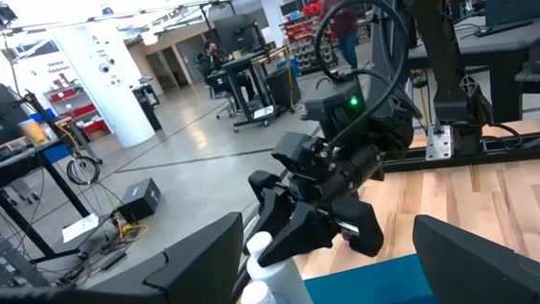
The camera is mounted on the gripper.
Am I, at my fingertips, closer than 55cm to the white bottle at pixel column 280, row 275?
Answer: Yes.
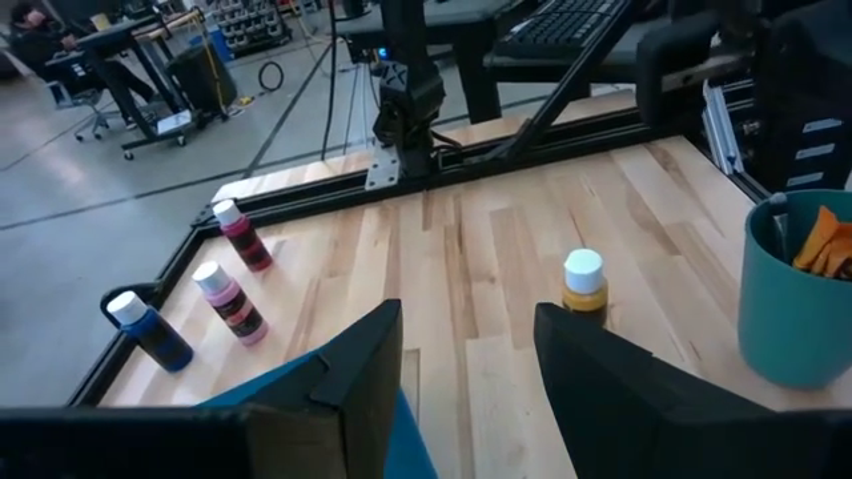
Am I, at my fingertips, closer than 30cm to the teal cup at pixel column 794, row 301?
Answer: Yes.
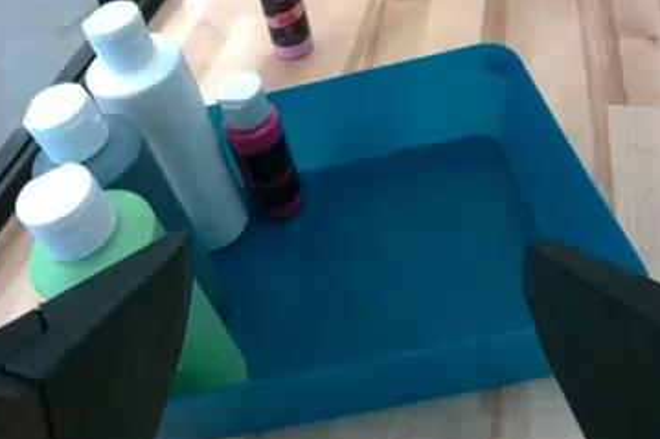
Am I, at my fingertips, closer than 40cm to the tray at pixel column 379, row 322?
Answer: Yes.
